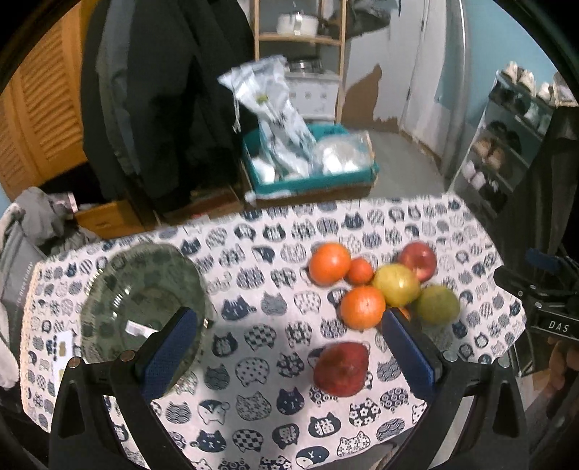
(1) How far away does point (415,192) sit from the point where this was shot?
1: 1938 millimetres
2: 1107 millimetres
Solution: 2
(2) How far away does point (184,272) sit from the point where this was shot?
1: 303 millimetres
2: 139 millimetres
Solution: 1
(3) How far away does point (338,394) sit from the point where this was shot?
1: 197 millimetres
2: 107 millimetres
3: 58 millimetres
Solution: 1
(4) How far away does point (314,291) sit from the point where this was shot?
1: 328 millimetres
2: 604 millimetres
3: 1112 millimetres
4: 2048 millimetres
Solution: 1
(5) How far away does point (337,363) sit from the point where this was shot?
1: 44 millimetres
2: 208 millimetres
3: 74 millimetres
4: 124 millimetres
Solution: 2
